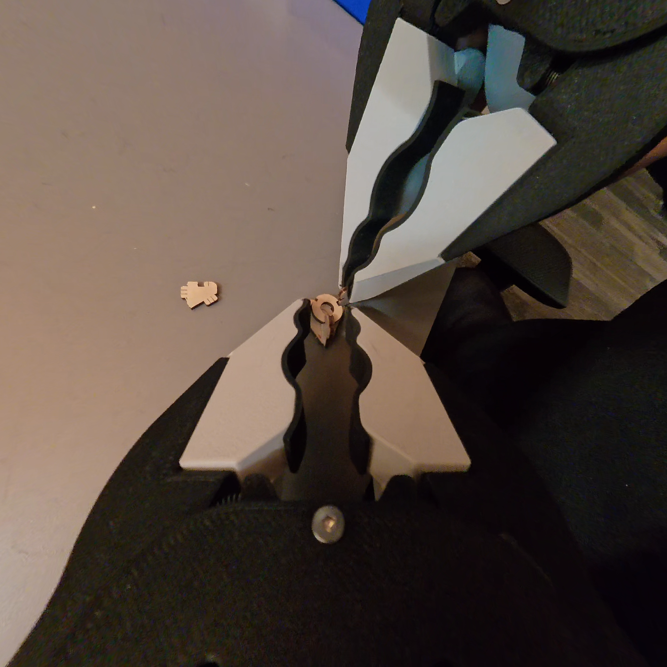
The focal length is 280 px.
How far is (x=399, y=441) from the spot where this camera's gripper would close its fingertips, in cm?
9.5

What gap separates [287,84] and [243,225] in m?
0.134

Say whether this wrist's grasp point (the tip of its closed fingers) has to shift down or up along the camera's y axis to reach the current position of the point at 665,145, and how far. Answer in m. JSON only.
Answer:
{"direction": "up", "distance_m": 0.040}

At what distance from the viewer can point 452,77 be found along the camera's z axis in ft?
0.294

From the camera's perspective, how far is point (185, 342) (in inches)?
5.29

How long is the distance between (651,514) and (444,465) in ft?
0.361

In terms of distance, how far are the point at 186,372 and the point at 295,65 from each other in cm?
24.8

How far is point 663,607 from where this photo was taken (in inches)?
3.79

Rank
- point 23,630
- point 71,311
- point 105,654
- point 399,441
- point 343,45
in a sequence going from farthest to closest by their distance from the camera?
point 343,45 → point 71,311 → point 23,630 → point 399,441 → point 105,654

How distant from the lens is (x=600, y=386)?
0.423 ft

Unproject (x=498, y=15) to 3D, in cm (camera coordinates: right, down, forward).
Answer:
(4.0, -7.6, 6.7)

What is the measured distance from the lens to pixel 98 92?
0.159 metres

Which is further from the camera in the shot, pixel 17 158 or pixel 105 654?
pixel 17 158

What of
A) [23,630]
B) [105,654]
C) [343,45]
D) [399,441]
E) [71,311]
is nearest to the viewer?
[105,654]

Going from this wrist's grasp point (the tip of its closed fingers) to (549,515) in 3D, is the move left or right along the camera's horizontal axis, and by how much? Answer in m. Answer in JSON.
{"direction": "right", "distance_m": 0.043}

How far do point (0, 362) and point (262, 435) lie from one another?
121 millimetres

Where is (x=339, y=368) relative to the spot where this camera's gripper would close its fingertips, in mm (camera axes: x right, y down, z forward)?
(4, 34, 3)

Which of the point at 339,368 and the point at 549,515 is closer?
the point at 549,515

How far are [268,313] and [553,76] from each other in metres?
0.133

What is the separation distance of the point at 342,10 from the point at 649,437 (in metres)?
0.395

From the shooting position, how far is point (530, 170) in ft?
0.238

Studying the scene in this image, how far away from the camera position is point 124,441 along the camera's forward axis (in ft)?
0.379

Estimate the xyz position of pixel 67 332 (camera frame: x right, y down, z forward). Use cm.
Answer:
(-11.5, -0.1, 12.0)

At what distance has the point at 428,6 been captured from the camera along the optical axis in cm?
7.8

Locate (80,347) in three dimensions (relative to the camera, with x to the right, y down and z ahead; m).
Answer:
(-0.109, 0.006, 0.120)

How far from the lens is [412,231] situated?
0.103 meters

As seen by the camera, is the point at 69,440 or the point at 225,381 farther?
the point at 69,440
